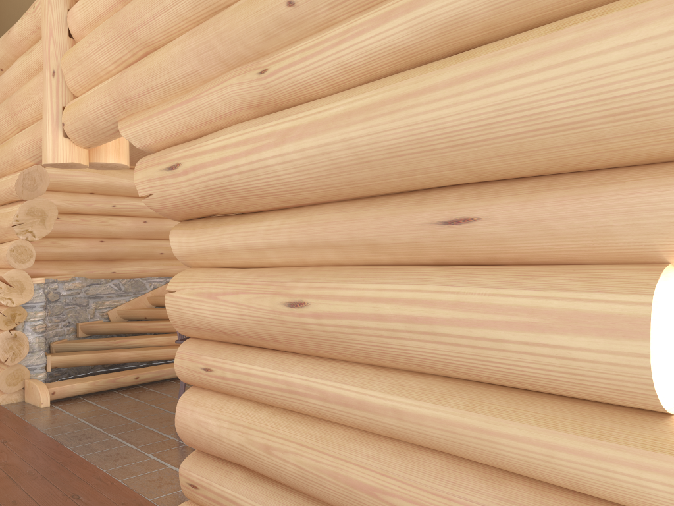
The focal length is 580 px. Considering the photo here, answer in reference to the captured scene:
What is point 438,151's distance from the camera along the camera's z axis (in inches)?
86.6

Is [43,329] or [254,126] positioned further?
[43,329]

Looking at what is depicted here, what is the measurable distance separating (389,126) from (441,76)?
276mm

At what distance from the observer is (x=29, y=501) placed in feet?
13.5

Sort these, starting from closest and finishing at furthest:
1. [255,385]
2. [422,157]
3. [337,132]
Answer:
[422,157]
[337,132]
[255,385]

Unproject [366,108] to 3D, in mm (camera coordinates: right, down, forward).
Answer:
(124, -600, 2426)

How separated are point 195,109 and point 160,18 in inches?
33.3

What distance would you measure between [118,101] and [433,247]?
10.2 ft

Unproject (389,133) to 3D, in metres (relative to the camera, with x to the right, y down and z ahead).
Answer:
(0.21, -0.47, 2.31)

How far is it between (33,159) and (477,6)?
5.55 m

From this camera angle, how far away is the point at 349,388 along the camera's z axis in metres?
2.58

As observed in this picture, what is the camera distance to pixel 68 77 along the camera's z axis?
17.2 ft

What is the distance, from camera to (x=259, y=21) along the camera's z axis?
3061 mm

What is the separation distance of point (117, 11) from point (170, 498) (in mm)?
3806

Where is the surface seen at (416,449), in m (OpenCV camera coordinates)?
(0.33, 0.81, 2.42)

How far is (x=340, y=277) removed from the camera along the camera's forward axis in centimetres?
267

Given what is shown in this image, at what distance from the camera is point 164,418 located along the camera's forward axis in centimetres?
625

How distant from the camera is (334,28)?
2.74 metres

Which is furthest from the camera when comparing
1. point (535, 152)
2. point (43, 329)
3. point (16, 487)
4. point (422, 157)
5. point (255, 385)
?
point (43, 329)

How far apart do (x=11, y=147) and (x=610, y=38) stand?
6.55m

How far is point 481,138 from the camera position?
80.7 inches

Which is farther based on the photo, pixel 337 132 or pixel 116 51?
pixel 116 51

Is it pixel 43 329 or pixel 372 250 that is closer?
pixel 372 250
